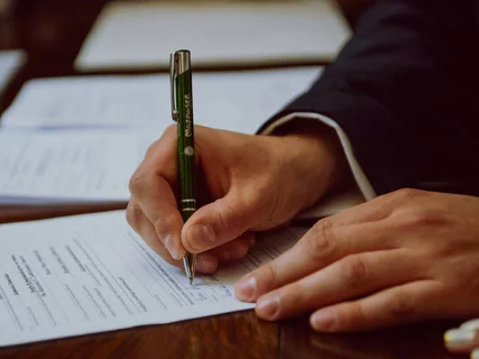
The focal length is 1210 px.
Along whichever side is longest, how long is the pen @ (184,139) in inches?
5.3 inches.
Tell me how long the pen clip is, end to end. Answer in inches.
1.6 inches.
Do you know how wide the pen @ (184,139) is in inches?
0.4 inches.
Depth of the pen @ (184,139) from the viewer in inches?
27.6 inches.
